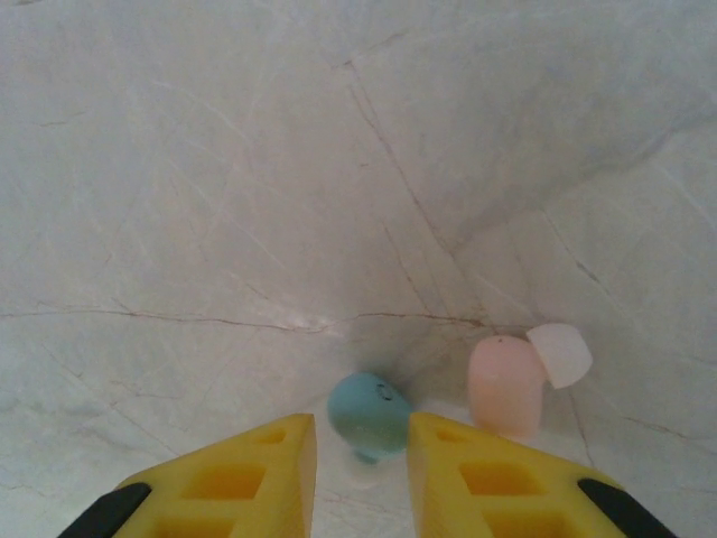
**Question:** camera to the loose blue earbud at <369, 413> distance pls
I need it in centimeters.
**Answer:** about 9.6cm

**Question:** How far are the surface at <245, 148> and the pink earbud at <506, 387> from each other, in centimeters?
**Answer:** about 7.4cm

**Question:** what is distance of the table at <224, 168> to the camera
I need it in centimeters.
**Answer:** about 10.1cm

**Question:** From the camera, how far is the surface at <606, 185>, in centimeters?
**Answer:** about 7.7cm

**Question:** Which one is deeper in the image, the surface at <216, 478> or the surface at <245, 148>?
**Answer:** the surface at <245, 148>

